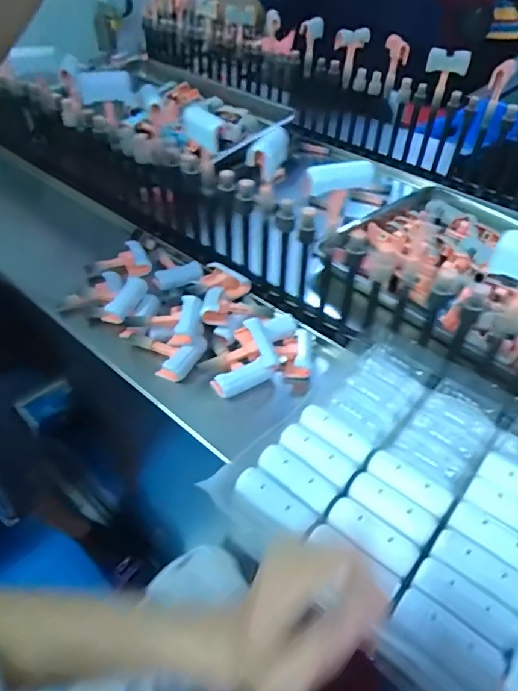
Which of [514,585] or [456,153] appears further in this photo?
[456,153]

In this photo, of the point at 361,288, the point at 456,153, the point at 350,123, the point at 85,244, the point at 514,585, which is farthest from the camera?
the point at 85,244

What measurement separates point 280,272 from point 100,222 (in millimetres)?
799

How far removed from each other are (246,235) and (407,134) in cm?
62.9

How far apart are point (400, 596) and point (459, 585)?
46 mm

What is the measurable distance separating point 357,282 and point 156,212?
0.450 metres

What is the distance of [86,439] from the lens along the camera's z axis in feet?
5.161

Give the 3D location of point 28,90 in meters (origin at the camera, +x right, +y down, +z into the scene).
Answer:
(-0.461, -0.509, 0.960)

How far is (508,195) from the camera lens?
1.024 metres

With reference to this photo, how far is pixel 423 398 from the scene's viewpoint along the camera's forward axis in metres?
0.540

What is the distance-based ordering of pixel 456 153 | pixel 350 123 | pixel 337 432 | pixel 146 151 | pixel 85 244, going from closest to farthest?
1. pixel 337 432
2. pixel 146 151
3. pixel 456 153
4. pixel 350 123
5. pixel 85 244

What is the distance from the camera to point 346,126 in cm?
121.6

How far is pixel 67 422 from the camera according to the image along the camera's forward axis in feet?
5.317

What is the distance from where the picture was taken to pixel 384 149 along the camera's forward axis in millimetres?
1172

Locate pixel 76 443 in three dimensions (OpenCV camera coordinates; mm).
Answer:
(-603, 325, 1559)

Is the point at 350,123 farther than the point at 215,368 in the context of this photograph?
Yes

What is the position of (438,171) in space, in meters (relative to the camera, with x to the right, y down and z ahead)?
(0.415, -0.401, 1.110)

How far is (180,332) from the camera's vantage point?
0.656m

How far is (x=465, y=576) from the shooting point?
0.367 meters

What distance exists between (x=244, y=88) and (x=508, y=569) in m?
1.394

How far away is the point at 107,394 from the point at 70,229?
593 millimetres

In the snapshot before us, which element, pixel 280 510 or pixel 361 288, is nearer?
pixel 280 510

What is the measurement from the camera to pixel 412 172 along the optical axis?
1181 mm
